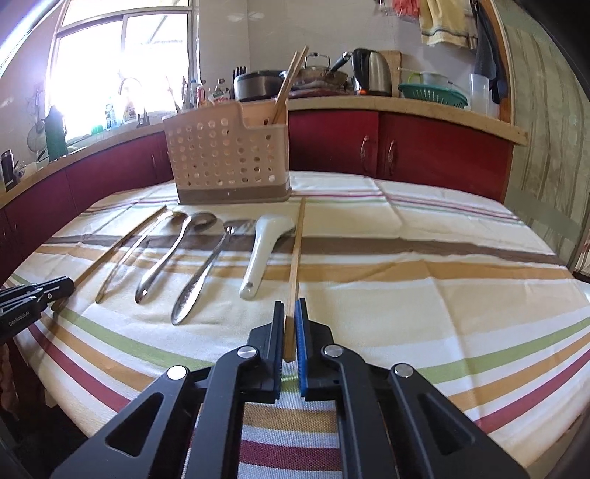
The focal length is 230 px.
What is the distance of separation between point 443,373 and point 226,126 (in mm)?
324

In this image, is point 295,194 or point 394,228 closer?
point 394,228

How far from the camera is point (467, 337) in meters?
0.105

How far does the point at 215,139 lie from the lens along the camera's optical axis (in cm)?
26.1

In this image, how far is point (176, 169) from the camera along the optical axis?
30.0 centimetres

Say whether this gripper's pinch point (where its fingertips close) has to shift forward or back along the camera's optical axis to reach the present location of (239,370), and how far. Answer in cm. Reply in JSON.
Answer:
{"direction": "back", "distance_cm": 6.4}

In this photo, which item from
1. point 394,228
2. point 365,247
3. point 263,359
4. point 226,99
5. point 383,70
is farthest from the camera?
point 226,99

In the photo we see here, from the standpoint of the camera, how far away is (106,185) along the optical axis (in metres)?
0.614

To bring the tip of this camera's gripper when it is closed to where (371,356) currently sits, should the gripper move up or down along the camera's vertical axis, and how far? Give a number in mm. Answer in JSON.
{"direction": "down", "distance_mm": 21}

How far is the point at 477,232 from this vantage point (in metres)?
0.218

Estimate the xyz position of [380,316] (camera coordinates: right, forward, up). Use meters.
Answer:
(0.059, 0.132, -0.041)

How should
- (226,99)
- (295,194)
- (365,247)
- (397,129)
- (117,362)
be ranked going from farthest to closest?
(226,99) > (397,129) > (295,194) > (365,247) > (117,362)

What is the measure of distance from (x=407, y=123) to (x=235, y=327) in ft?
2.002

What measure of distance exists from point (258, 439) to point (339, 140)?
70.9 centimetres

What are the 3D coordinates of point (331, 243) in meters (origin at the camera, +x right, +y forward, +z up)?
(0.040, 0.208, 0.008)

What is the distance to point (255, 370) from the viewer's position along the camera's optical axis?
70mm

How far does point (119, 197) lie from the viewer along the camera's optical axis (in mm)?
437

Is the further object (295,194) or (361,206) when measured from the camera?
(295,194)

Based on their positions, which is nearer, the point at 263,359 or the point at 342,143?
the point at 263,359

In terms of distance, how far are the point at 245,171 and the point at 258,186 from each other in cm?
2.9

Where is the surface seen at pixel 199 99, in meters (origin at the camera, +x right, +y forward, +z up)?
(-0.542, 1.073, 0.941)

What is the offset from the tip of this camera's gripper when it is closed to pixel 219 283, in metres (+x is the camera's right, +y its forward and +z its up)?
(-0.054, 0.039, 0.012)

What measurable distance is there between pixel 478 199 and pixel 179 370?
52.5 centimetres

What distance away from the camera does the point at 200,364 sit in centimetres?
10.9

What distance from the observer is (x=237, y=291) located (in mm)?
161

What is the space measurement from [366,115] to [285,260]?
1.822 ft

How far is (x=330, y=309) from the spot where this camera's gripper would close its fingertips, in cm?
2.9
